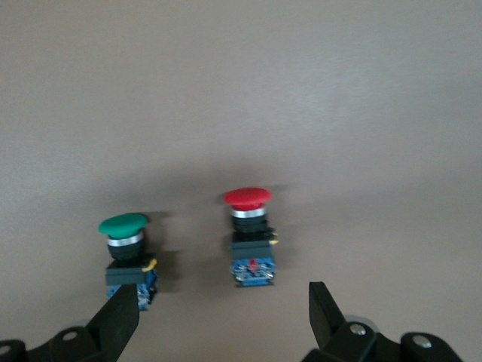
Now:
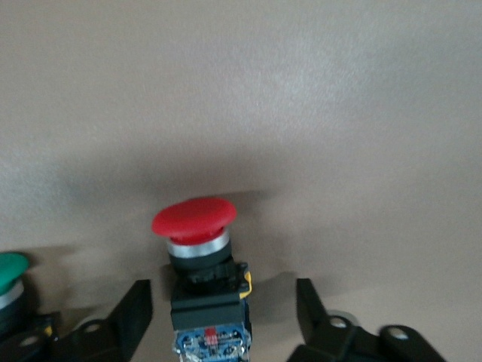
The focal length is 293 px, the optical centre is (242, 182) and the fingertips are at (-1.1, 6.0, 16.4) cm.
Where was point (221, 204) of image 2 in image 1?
[261, 190]
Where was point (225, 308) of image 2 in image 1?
[261, 249]
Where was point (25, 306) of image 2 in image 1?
[143, 245]
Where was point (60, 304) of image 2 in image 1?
[158, 248]
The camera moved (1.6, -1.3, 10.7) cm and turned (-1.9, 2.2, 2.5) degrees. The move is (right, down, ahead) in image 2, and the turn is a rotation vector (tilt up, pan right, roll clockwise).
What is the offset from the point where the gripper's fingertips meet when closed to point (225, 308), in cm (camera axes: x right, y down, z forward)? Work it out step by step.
In image 1: (261, 249)
Lens distortion: small
Corrected for the turn = (261, 249) rotated by (1.9, -2.2, -2.5) degrees = (252, 238)
Parallax in y = 238 − 308 = -70 px
Pixels from centre = 238 − 182 = 56 px
Depth = (focal length × move down − pixels from centre × move ahead) ÷ parallax = (293 × (-1.3) − 56 × 10.7) ÷ (-70) = (-380.9 − 599.2) ÷ (-70) = -980.1 ÷ (-70) = 14.0 cm
Right of the camera = (x − centre x) × depth ÷ focal length = (225 − 242) × 14.0 ÷ 293 = -0.8 cm
Down from the camera = (y − centre y) × depth ÷ focal length = (308 − 182) × 14.0 ÷ 293 = 6.0 cm
From the fingertips = (right, down, depth) − fingertips = (-0.8, 6.0, 14.0) − (-1.1, 6.0, 16.4) = (0.3, 0.0, -2.4) cm
Between the fingers? yes
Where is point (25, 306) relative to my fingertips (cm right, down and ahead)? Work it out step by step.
In image 1: (143, 245)
Lens distortion: small
Corrected for the turn = (143, 245) rotated by (1.9, -2.2, -2.5) degrees = (134, 240)
Parallax in x = 134 − 25 = 109 px
Pixels from centre = 134 − 242 = -108 px
Depth = (focal length × move right − pixels from centre × move ahead) ÷ parallax = (293 × 1.6 − (-108) × 10.7) ÷ 109 = (468.8 − (-1155.6)) ÷ 109 = 1624.4 ÷ 109 = 14.9 cm
Right of the camera ≈ -11.2 cm
Down from the camera ≈ 6.5 cm
From the fingertips = (right, down, depth) − fingertips = (-11.2, 6.5, 14.9) − (-1.1, 6.0, 16.4) = (-10.1, 0.5, -1.5) cm
Between the fingers? no
